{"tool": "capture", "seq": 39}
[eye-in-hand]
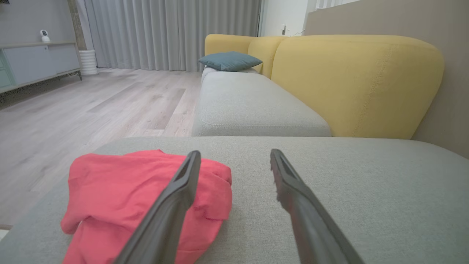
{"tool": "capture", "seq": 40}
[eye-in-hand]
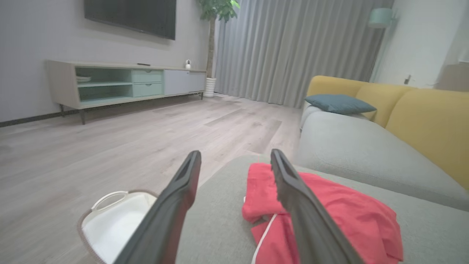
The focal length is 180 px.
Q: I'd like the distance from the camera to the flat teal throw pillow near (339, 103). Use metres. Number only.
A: 1.61
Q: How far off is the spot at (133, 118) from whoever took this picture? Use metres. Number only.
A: 1.83
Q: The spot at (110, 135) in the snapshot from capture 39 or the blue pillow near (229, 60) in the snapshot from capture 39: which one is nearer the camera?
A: spot at (110, 135) in the snapshot from capture 39
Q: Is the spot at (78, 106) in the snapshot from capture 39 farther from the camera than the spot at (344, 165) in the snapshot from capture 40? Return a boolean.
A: True
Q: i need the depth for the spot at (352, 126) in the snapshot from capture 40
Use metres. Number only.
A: 1.10
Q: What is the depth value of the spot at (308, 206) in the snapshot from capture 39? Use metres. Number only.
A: 0.07
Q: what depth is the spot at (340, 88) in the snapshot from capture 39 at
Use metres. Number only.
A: 0.74
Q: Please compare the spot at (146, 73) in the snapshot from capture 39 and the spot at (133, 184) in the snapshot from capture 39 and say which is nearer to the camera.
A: spot at (133, 184) in the snapshot from capture 39
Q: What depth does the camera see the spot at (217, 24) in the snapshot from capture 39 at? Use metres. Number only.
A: 3.24
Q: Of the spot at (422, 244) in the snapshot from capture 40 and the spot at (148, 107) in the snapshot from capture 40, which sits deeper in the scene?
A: spot at (148, 107) in the snapshot from capture 40
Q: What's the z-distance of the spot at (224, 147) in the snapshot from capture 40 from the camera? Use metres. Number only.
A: 1.45
